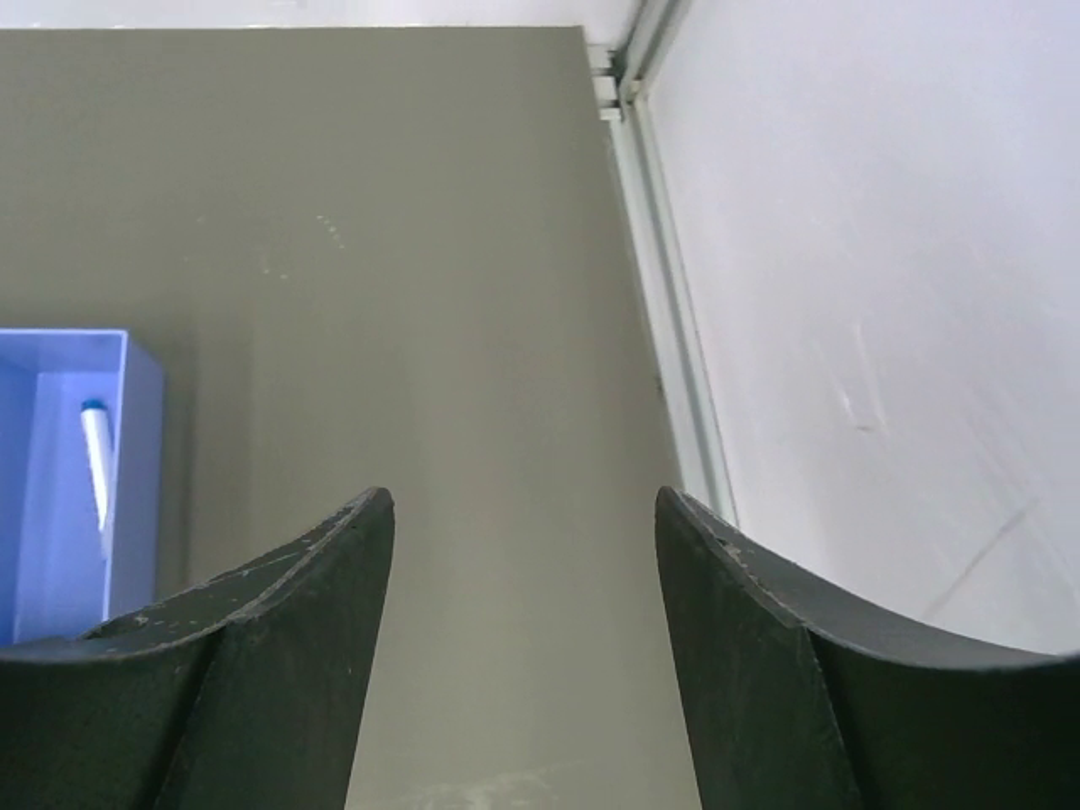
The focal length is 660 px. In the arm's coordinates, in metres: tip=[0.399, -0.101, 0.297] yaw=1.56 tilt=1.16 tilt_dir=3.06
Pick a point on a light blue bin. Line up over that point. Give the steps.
Light blue bin: pixel (61, 586)
Going straight down, the gripper lands at: (455, 564)
Gap right in the picture ≈ -0.222 m
Gap up in the picture ≈ -0.017 m
Picture right, in the arm's axes = (cos(yaw), sin(yaw)) = (cos(1.56), sin(1.56)) = (0.011, 1.000)
Picture up, in the arm's axes = (-sin(yaw), cos(yaw)) = (-1.000, 0.011)
Move = gap right × picture right + gap up × picture up = -0.222 × (0.011, 1.000) + (-0.017) × (-1.000, 0.011) = (0.015, -0.222) m
New position = tip + move = (0.399, -0.101) + (0.015, -0.222) = (0.414, -0.323) m
Length of the move = √(0.015² + (-0.222)²) = 0.223 m
Lined up before moving (within 0.02 m)? 0.223 ≥ 0.02, so no
